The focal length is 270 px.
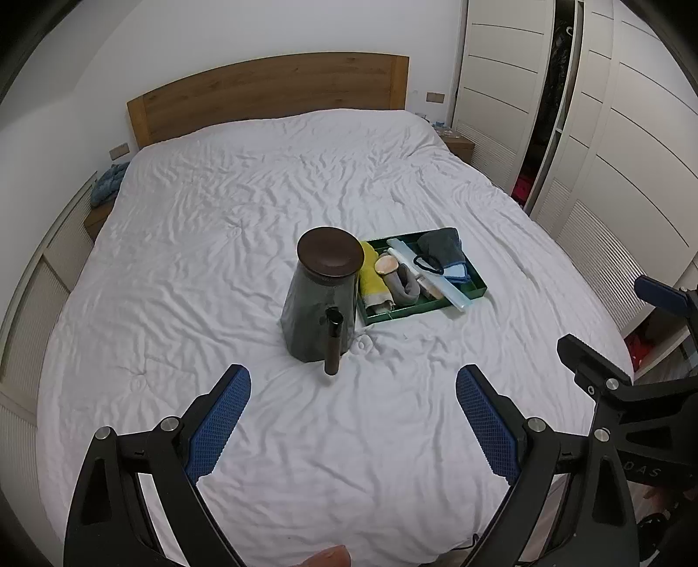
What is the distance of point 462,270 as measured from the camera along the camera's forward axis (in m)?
0.566

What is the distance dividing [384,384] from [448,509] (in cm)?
24.3

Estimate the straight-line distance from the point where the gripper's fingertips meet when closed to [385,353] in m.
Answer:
0.350

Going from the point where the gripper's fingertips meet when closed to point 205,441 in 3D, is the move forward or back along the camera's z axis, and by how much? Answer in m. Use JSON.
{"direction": "back", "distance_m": 0.064}

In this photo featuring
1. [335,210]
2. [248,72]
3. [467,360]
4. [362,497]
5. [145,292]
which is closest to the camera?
[362,497]

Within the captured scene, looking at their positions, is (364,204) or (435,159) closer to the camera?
(364,204)

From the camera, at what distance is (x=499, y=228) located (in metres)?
0.714

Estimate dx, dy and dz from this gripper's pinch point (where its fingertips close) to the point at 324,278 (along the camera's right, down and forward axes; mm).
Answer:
(-25, -49, 165)

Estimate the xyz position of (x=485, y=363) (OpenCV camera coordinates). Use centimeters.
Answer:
(26.1, 13.5, 44.9)

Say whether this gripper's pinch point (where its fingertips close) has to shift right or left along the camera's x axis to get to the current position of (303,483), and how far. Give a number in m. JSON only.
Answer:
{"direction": "left", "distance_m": 0.065}

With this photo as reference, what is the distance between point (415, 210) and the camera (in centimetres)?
76.1

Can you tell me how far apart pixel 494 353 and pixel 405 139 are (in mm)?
1066

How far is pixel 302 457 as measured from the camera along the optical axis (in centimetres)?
34.7

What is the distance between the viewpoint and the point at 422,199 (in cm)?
80.3

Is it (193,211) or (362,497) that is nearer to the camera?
(362,497)

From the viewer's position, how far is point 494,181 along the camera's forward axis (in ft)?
5.135

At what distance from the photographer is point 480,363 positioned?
1.469 ft

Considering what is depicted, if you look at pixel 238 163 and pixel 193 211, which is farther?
pixel 238 163

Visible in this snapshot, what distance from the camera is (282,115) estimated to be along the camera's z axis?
4.461ft

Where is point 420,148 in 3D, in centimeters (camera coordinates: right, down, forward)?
(34.2, -67.4, 109.9)

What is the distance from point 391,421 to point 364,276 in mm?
292

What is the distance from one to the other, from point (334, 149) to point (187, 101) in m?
1.008

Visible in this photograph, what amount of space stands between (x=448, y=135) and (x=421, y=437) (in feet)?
6.183

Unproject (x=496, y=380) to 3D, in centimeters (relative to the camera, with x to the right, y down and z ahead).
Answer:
(27.6, 16.5, 42.4)

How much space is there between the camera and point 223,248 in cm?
63.5

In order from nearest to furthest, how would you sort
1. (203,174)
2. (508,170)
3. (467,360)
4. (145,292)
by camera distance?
(467,360) → (145,292) → (203,174) → (508,170)

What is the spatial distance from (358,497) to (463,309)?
0.400m
